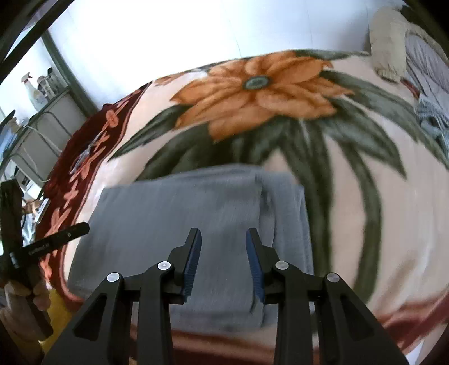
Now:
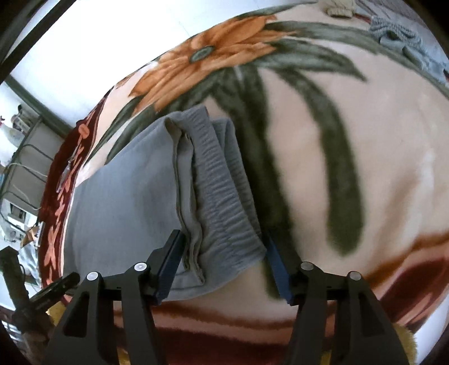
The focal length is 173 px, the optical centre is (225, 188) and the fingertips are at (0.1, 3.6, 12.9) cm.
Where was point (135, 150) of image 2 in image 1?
[202, 186]
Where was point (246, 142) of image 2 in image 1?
[311, 215]
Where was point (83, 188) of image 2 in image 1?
[115, 193]
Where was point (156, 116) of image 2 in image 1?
[215, 146]
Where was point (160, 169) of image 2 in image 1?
[240, 222]
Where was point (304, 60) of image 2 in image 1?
[363, 139]
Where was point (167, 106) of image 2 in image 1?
[228, 140]
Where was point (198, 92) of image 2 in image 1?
[264, 138]
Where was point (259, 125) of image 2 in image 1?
[325, 203]
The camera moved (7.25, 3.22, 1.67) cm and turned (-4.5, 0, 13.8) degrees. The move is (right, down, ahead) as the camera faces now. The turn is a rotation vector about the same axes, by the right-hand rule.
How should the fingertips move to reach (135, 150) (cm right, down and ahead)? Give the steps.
Match in image 1: (202, 186)
Lens distortion: too large to triangulate
Depth ≈ 16.7 cm
Right of the camera ≈ -9.7 cm
Down from the camera ≈ -4.1 cm
Offset = (right, down, depth) - fingertips = (-9.7, -4.1, 16.7) - (0.1, 3.6, 12.9) = (-9.8, -7.7, 3.8) cm
Would closing now pinch that exact spot? no
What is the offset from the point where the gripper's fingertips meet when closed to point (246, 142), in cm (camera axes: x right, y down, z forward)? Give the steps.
Match in image 1: (311, 215)
Lens distortion: too large to triangulate
Depth ≈ 13.9 cm
Right of the camera = (x - centre x) * depth / focal length = (246 - 225) * 13.9 / 173 = 1.7 cm
Down from the camera = (y - centre y) * depth / focal length = (142 - 188) * 13.9 / 173 = -3.7 cm
Offset = (right, down, depth) - fingertips = (1.7, -3.7, 13.9) - (0.1, 3.6, 12.9) = (1.6, -7.3, 1.0) cm
Would closing now pinch that exact spot? no
